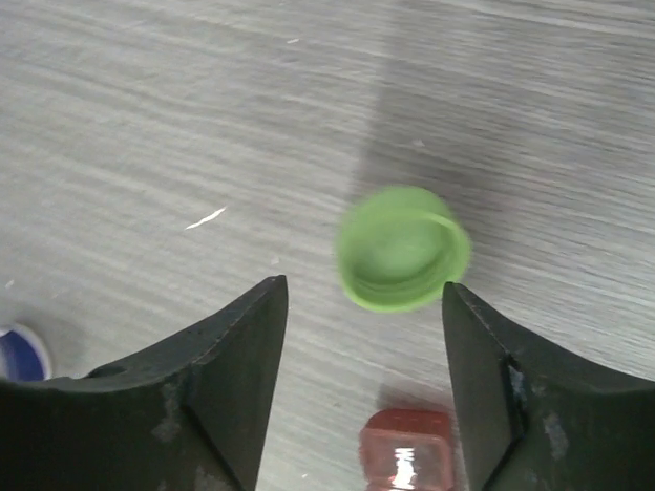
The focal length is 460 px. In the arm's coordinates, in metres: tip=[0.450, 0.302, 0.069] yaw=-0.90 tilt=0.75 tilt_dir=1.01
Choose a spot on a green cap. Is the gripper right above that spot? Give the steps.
Green cap: pixel (402, 239)
Spot straight below the gripper: (376, 278)
Gap right in the image ≈ 0.010 m
Gap up in the image ≈ 0.015 m
Image right, in the arm's axes = (cos(yaw), sin(yaw)) = (cos(-0.90), sin(-0.90)) = (0.622, -0.783)
Image up, in the arm's axes = (-sin(yaw), cos(yaw)) = (0.783, 0.622)
Move = gap right × image right + gap up × image up = 0.010 × (0.622, -0.783) + 0.015 × (0.783, 0.622) = (0.018, 0.001) m
New position = tip + move = (0.450, 0.302) + (0.018, 0.001) = (0.468, 0.303) m
Distance to move = √(0.018² + 0.001²) = 0.018 m
Lined up (within 0.02 m)? 0.018 < 0.02, so yes
